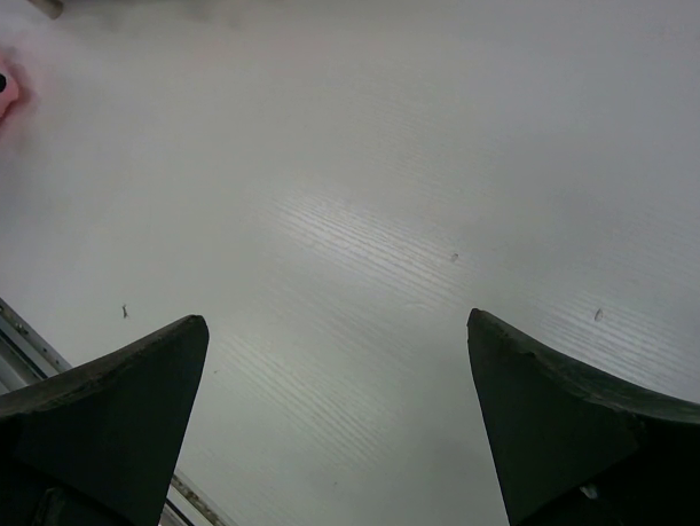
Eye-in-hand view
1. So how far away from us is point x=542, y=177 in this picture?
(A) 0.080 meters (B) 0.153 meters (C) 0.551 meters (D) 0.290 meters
D
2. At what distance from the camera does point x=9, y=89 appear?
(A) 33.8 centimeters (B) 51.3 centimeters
B
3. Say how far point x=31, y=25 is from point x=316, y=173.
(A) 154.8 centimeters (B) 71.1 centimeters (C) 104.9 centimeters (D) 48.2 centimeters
D
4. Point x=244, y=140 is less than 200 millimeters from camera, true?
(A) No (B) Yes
A
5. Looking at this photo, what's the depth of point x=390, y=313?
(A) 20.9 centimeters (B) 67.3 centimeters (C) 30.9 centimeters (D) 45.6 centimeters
C
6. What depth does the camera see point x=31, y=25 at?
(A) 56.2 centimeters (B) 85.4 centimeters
A
